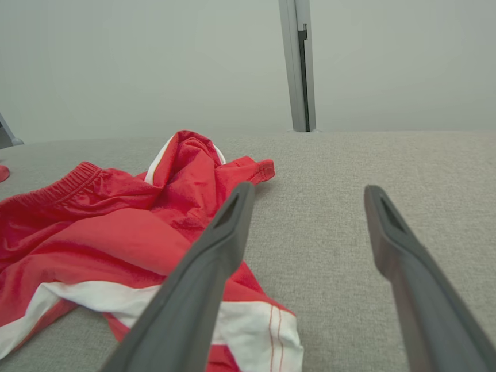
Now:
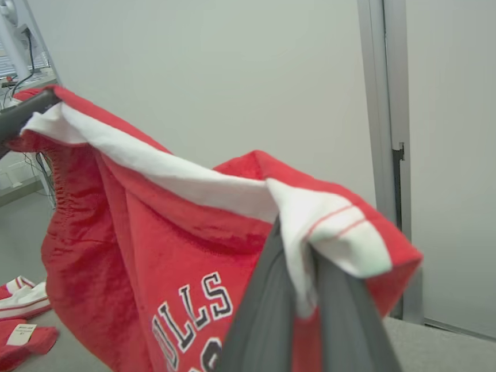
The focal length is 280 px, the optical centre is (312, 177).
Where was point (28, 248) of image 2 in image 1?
out of view
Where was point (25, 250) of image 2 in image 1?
out of view
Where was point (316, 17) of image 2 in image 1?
out of view
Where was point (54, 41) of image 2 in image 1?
out of view
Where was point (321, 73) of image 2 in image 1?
out of view
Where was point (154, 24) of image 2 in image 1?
out of view
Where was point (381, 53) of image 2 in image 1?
out of view
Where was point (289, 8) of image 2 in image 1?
out of view
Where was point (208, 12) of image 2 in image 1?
out of view
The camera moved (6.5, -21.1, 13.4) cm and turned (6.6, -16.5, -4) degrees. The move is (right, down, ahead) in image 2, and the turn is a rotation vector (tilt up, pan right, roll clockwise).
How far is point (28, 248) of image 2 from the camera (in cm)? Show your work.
In image 1: out of view, so can't triangulate
Depth by eye ≈ 132.3 cm
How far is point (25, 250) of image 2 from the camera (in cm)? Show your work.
In image 1: out of view, so can't triangulate
Depth by eye ≈ 130.8 cm
